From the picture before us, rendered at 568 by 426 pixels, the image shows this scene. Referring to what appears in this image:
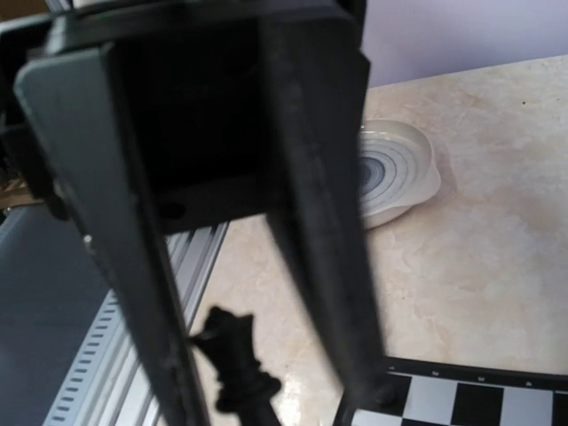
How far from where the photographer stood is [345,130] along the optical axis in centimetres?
8.5

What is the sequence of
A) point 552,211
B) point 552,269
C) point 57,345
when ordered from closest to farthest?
1. point 552,269
2. point 552,211
3. point 57,345

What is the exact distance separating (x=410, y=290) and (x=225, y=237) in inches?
8.95

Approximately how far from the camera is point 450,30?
62.7cm

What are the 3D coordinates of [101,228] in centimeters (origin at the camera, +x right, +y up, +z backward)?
(-2.9, -0.2, -7.0)

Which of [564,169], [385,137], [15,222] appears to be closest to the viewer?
[564,169]

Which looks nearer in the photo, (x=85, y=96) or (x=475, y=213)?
(x=85, y=96)

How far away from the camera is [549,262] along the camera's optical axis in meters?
0.344

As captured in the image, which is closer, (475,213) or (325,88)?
(325,88)

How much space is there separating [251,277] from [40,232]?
0.433 m

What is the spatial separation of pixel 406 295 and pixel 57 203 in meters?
0.310

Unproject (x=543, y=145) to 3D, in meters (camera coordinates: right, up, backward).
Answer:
(0.288, 0.073, -0.449)

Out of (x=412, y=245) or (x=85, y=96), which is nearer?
(x=85, y=96)

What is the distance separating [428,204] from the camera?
1.463ft

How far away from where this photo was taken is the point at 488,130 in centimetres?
50.3

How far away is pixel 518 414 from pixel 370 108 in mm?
466

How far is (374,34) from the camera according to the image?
0.657m

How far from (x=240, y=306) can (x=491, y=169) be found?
0.968ft

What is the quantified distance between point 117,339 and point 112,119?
0.424 meters

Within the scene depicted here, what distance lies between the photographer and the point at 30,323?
515 millimetres

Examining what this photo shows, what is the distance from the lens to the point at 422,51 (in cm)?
65.8

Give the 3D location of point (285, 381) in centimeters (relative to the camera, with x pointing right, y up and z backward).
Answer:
(0.5, -13.5, -35.1)

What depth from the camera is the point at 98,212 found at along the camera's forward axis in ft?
0.234
